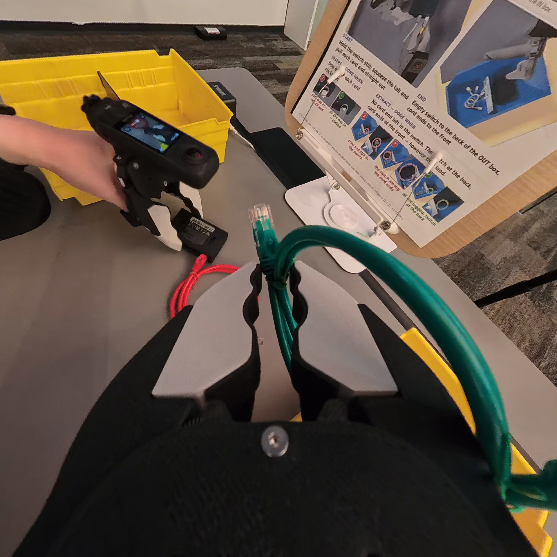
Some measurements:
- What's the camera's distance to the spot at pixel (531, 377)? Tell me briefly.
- Estimated at 417 millimeters.
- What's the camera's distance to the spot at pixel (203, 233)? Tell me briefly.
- Estimated at 373 millimeters.
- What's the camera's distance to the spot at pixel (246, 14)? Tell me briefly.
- Estimated at 2422 millimeters.
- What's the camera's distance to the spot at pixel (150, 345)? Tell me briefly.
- Estimated at 78 millimeters.
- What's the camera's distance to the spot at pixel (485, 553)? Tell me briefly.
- Estimated at 37 millimeters.
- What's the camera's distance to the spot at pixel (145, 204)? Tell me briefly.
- Estimated at 279 millimeters.
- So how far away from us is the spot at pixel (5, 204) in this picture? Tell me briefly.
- It's roughly 338 millimeters from the lens.
